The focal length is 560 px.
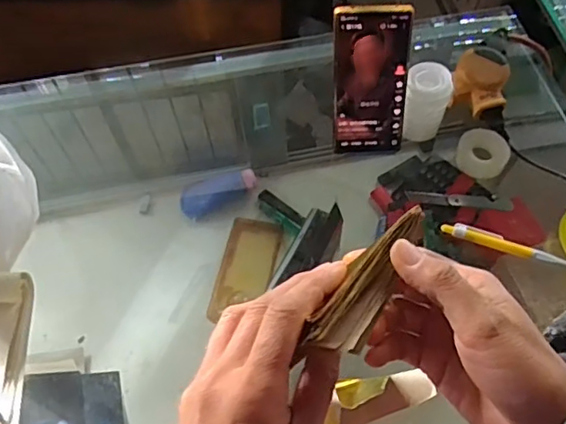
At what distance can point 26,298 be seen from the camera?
529mm

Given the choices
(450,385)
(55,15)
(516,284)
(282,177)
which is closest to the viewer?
(450,385)

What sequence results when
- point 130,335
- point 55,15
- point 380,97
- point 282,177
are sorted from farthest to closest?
1. point 55,15
2. point 282,177
3. point 130,335
4. point 380,97

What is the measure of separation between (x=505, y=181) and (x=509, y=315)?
26.22 inches

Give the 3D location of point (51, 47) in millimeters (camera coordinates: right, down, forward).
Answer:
(-564, -403, 1429)

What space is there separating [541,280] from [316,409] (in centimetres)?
44.4

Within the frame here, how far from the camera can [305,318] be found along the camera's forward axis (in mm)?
268

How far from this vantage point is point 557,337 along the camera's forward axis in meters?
0.478

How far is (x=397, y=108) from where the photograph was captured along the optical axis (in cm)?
56.9

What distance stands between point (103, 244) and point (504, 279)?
536 millimetres

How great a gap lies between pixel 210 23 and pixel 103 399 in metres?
1.043

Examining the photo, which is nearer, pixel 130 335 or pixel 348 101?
pixel 348 101

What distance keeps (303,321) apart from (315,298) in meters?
0.014

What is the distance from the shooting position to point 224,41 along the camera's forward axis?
1.486m

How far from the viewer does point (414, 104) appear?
0.568 m

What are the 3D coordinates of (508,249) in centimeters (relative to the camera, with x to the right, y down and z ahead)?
(22.6, 3.8, 54.9)

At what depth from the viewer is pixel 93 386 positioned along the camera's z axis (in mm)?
705

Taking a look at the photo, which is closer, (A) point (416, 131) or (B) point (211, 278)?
(A) point (416, 131)

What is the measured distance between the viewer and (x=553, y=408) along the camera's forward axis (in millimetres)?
252

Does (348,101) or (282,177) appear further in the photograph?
(282,177)

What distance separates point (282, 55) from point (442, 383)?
478 millimetres

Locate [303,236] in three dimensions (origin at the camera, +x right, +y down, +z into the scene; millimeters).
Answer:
(26, 32, 723)

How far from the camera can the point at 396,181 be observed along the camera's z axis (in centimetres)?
84.0
